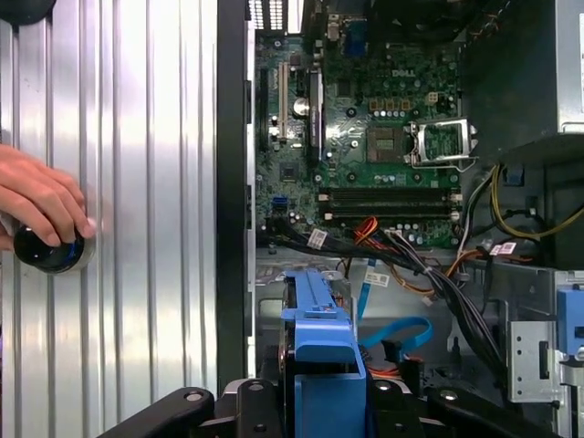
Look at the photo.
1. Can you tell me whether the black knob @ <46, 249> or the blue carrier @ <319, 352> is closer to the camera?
the blue carrier
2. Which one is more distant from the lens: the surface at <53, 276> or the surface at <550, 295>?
the surface at <53, 276>
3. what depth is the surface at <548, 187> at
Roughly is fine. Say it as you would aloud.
forty-two centimetres
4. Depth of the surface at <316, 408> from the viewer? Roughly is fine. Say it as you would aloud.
eleven centimetres
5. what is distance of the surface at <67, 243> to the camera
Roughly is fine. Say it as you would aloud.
thirty-nine centimetres
